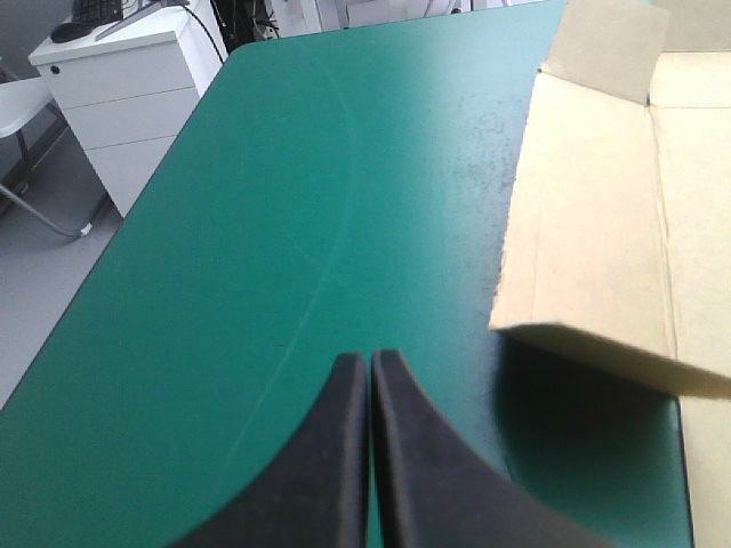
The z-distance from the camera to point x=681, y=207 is 38 centimetres.
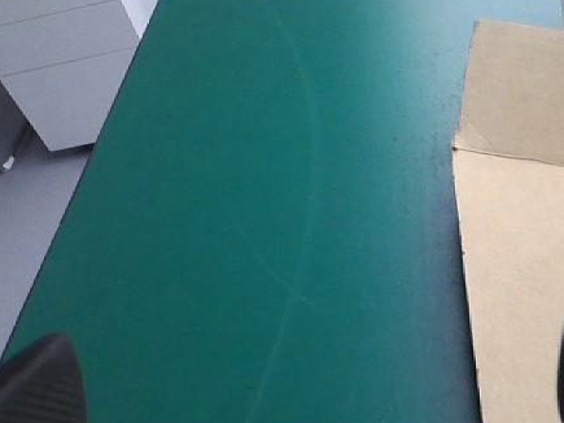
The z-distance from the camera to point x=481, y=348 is 35 centimetres.
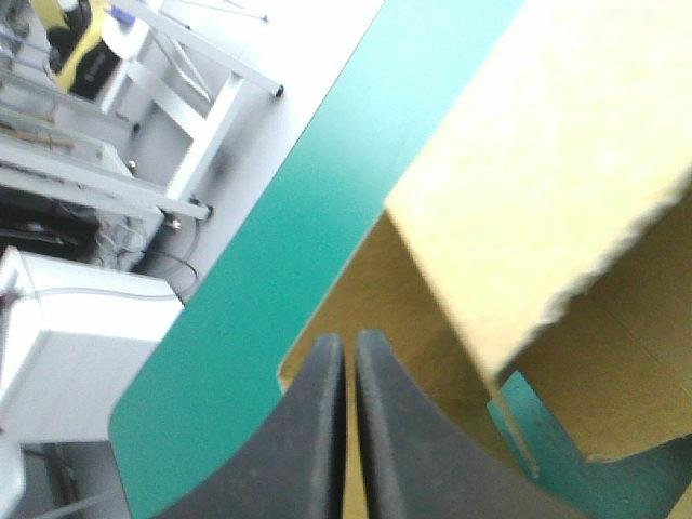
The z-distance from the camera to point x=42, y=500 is 208 centimetres.
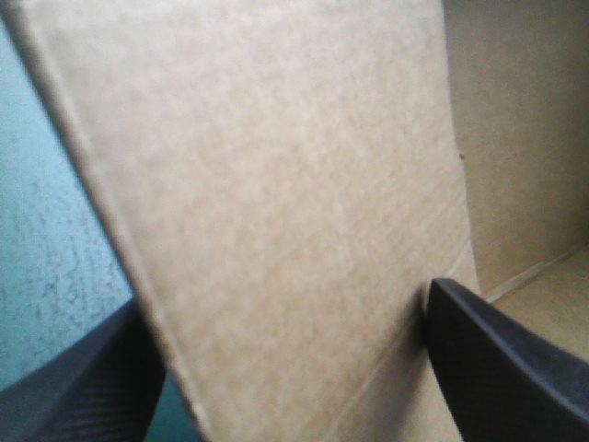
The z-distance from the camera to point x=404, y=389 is 12 centimetres.
